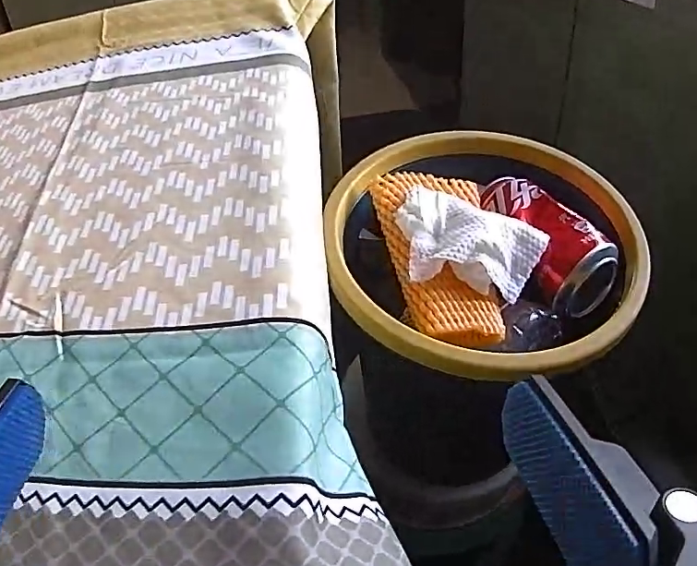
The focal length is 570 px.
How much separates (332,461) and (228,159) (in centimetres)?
22.0

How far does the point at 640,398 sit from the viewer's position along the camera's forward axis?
2.558 ft

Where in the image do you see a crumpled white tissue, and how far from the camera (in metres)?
[466,237], 0.349 metres

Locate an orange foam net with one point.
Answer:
(443,311)

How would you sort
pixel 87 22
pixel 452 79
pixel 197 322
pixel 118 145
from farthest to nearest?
pixel 452 79 > pixel 87 22 > pixel 118 145 > pixel 197 322

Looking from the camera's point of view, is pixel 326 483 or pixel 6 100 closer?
pixel 326 483

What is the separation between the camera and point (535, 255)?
1.169 feet

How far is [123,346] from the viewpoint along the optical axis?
10.45 inches

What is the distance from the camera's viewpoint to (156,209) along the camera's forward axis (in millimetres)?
335

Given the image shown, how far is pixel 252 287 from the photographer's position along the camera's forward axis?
29.0 cm

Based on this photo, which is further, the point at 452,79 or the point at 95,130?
the point at 452,79

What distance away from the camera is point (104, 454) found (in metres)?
0.226

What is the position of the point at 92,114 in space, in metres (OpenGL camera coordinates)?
(-0.210, 0.139, -0.422)

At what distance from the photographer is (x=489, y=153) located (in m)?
0.455

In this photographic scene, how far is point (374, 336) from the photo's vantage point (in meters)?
0.337

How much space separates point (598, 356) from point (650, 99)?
1.551ft

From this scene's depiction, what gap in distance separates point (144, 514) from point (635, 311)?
0.965 feet

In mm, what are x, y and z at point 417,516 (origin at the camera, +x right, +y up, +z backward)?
(74, -232, -531)

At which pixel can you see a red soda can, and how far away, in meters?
(563, 237), 0.364 meters

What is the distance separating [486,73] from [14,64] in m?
0.894
